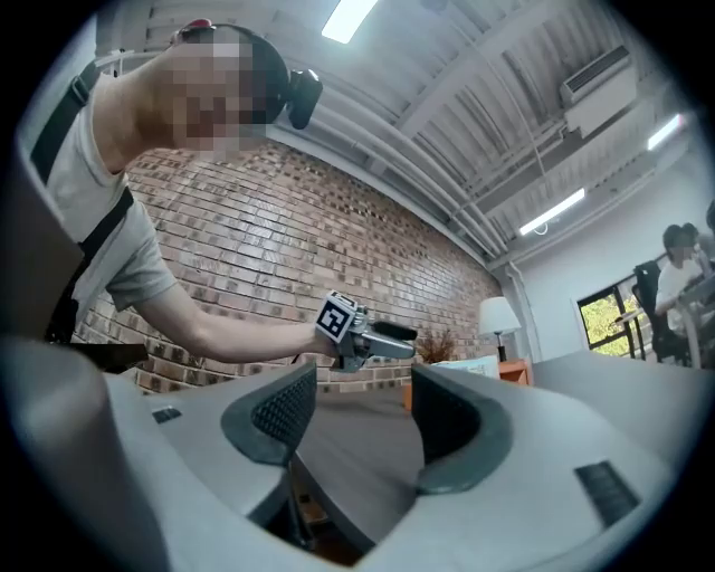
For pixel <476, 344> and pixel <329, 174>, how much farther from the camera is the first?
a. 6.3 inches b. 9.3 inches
b.

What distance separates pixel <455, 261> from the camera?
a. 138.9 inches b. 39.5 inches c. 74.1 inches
c.

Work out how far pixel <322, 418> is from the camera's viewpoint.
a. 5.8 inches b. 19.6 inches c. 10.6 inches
c.

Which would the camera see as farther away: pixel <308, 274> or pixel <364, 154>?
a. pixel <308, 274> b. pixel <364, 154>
b.

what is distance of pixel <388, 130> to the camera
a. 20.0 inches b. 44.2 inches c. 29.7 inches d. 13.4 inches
b.

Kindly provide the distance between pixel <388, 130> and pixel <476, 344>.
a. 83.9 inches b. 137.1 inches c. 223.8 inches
a.

